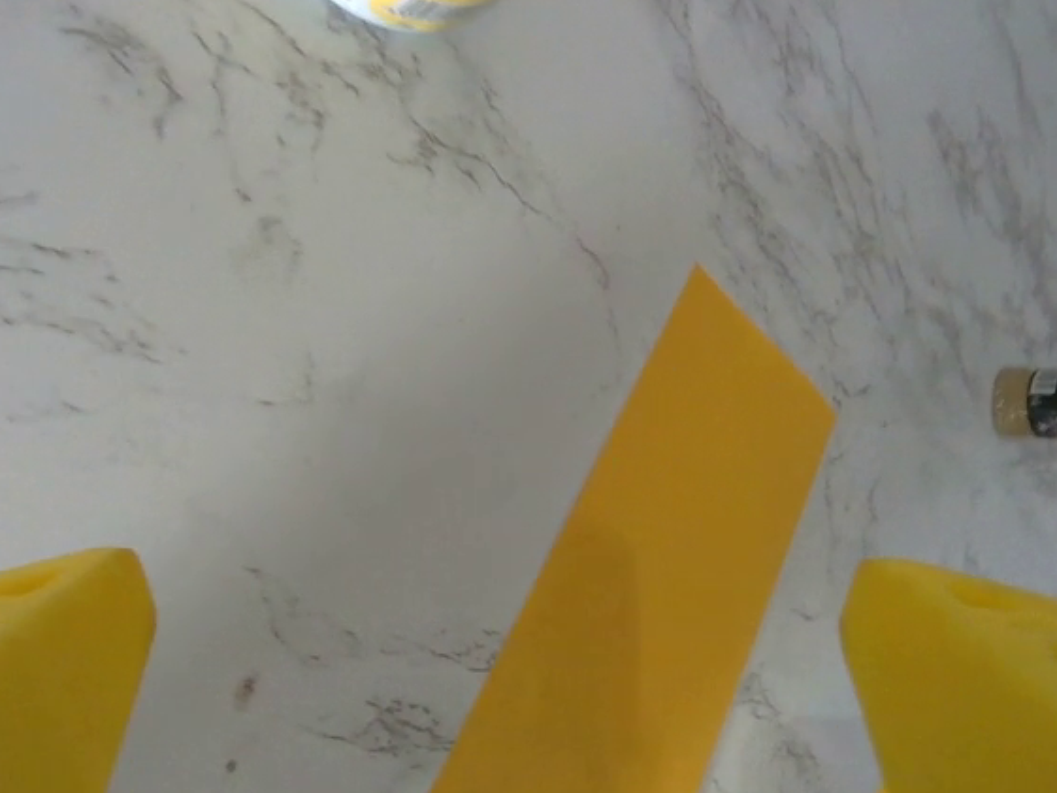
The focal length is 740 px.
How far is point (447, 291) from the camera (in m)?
0.20
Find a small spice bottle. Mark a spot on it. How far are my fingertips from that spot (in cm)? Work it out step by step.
Where the fingertips would meet: at (496, 594), depth ~ 9.5 cm
Small spice bottle: at (1050, 400), depth ~ 36.4 cm
Forward = object depth - fingertip depth = 36.4 - 9.5 = 26.9 cm
Right of the fingertips ~ 27.9 cm
Down from the fingertips ~ -1.2 cm
Straight-line distance = sqrt(forward**2 + right**2 + down**2) = sqrt(26.9**2 + 27.9**2 + (-1.2)**2) = 38.8 cm
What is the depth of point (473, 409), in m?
0.20
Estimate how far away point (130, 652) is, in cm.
9.0
